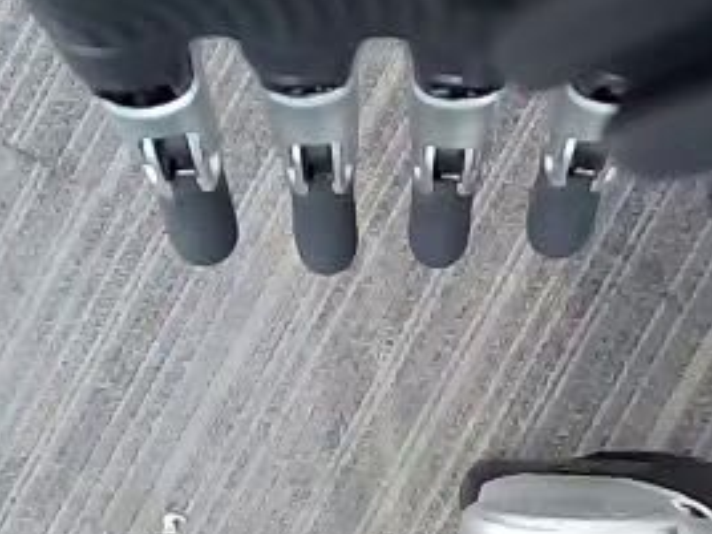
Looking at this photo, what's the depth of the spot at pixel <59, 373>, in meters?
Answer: 0.61 meters
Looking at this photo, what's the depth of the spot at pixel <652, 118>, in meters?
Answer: 0.09 meters
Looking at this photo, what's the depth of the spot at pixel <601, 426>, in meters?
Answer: 0.55 meters
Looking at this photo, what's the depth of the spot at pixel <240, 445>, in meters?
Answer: 0.59 meters
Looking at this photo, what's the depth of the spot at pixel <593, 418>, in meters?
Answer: 0.55 meters
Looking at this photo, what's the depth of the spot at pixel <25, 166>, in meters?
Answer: 0.61 meters
